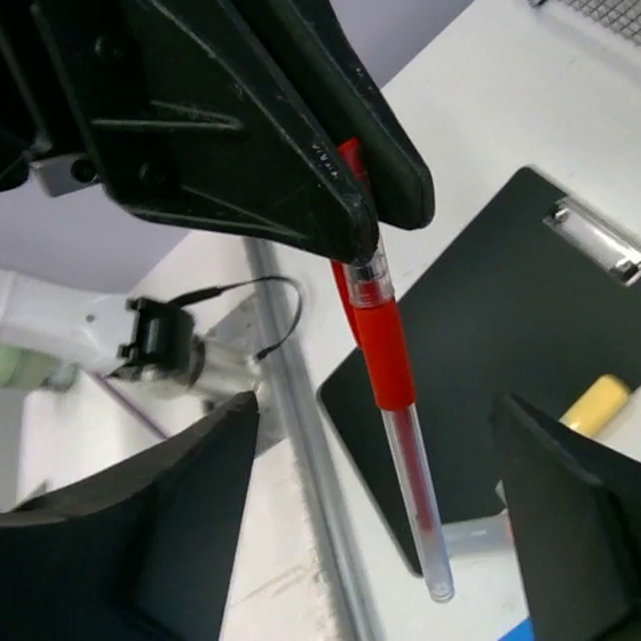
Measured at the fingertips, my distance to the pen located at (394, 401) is 0.026 m.
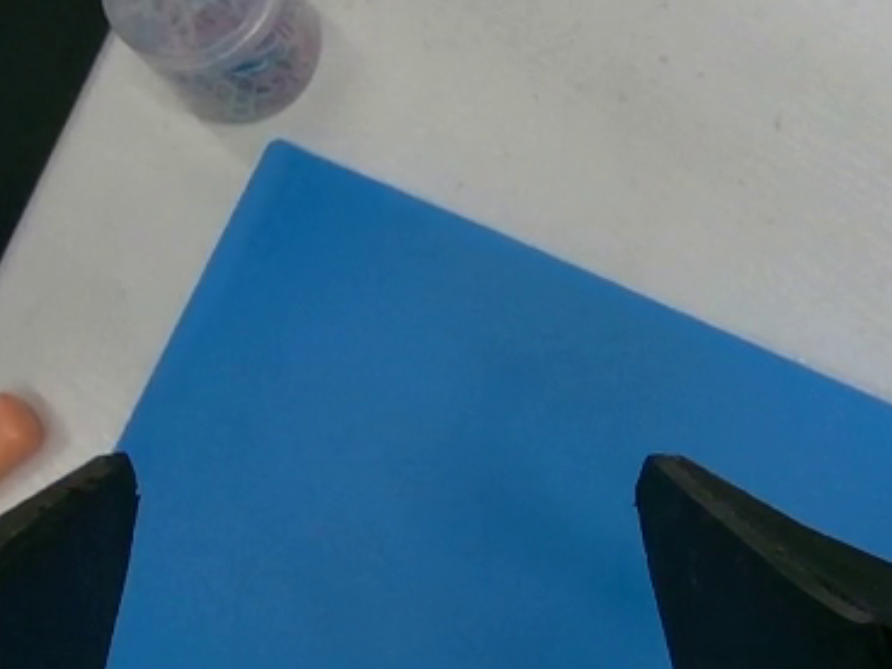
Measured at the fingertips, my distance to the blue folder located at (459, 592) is 0.162 m.
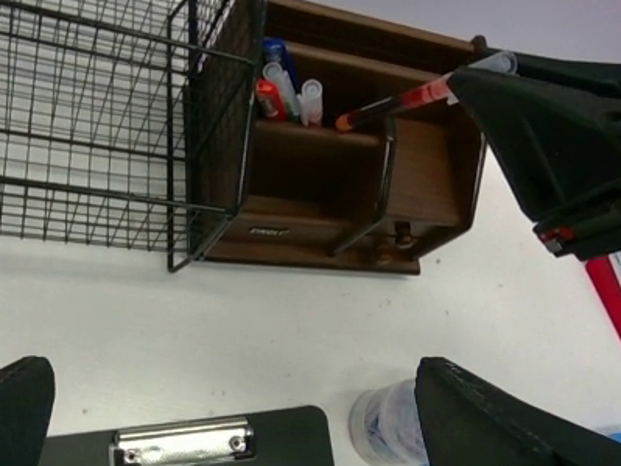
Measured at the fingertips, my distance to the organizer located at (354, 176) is 0.313 m.
